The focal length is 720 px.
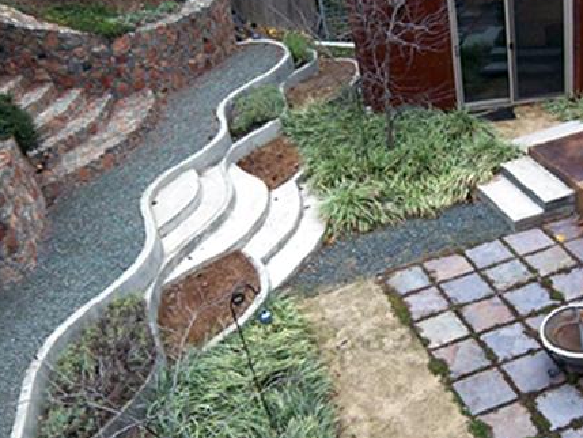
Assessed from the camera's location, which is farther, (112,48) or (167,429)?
(112,48)

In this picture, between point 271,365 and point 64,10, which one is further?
point 64,10

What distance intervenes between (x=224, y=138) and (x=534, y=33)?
3983 mm

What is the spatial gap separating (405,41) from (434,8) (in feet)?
1.65

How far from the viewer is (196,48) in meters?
10.7

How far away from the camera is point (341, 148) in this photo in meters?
8.45

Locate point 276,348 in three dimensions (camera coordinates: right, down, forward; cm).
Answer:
(-12, 107, 595)

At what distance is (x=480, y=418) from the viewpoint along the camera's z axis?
5029 mm

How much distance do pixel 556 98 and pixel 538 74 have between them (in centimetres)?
40

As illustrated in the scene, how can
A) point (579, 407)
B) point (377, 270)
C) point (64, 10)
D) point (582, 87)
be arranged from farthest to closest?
point (64, 10) > point (582, 87) > point (377, 270) > point (579, 407)

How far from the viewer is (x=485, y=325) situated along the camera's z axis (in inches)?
231

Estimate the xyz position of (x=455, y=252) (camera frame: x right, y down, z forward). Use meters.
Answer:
(1.60, 0.32, 6.90)

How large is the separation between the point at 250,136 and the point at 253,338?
3.55 meters

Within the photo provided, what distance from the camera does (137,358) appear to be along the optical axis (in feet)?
19.1

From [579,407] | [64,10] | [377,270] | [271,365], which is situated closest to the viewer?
[579,407]

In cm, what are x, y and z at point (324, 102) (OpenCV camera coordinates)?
(44, -152, 959)

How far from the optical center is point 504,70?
29.4ft

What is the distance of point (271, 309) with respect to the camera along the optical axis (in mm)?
6480

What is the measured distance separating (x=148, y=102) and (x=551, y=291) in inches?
233

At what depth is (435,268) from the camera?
6724 millimetres

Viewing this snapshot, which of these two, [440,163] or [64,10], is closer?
[440,163]

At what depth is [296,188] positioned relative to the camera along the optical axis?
8.25m

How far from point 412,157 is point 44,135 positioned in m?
4.26
